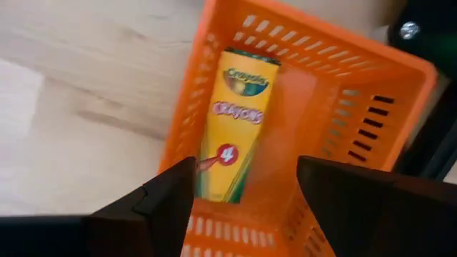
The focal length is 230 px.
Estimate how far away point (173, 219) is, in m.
0.075
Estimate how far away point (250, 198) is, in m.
0.172
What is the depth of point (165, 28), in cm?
14.0
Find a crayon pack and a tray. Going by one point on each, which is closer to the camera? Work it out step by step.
Crayon pack: at (235, 122), depth ≈ 13.8 cm
Tray: at (335, 93), depth ≈ 15.9 cm
Depths: 13.8 < 15.9
Closer: crayon pack
